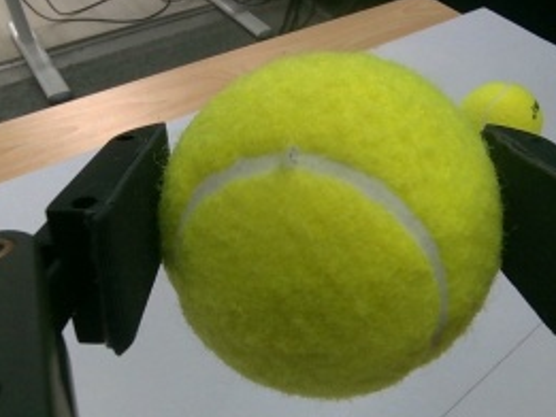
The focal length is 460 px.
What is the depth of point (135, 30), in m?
1.839
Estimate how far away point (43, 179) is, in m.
0.347
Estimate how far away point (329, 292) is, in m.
0.077
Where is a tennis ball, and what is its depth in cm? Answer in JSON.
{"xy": [329, 205], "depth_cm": 7.4}
